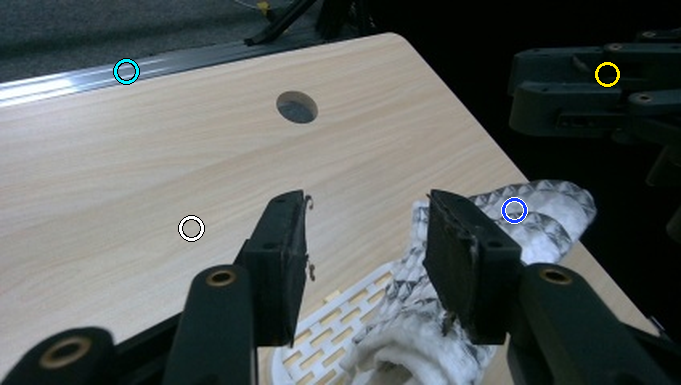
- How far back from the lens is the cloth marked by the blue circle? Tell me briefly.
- That's 17.8cm.
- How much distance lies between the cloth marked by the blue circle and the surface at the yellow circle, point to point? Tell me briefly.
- About 9.0cm.
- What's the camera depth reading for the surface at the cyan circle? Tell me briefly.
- Close to 102.0cm.
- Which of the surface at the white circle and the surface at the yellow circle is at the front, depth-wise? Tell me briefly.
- Going with the surface at the yellow circle.
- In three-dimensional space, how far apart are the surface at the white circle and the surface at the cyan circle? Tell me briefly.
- Just about 96.1cm.
